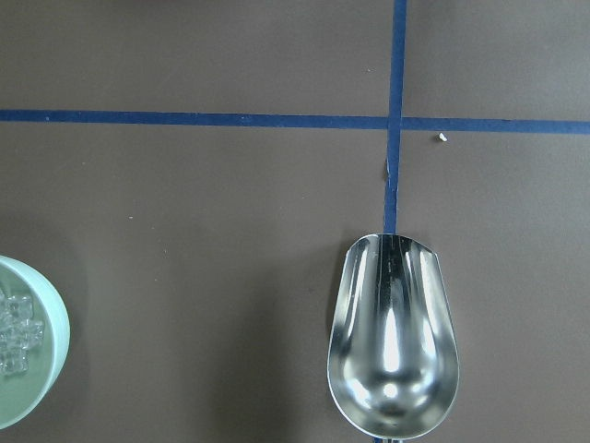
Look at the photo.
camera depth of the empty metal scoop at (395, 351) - 33 cm
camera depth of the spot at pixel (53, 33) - 35 cm
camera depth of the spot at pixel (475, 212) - 34 cm
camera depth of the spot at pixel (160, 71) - 35 cm
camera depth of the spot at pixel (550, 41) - 33 cm
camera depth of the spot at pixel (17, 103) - 36 cm
